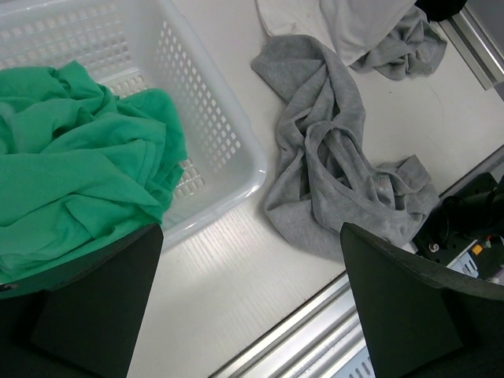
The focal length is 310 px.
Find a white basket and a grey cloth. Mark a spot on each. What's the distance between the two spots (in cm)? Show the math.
White basket: at (135, 45), depth ≈ 37.3 cm
Grey cloth: at (327, 185), depth ≈ 38.1 cm
Gap in the image plane ≈ 29.1 cm
Depth gap = 38.1 - 37.3 = 0.8 cm
Straight-line distance = sqrt(gap in the image plane^2 + depth gap^2) = sqrt(29.1^2 + 0.8^2) = 29.1 cm
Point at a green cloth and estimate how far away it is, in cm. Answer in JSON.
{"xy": [91, 171], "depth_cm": 25.6}
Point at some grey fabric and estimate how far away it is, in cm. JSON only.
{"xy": [412, 50], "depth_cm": 52.5}
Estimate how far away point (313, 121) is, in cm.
41.9
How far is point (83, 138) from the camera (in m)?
0.274
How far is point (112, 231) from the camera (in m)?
0.280
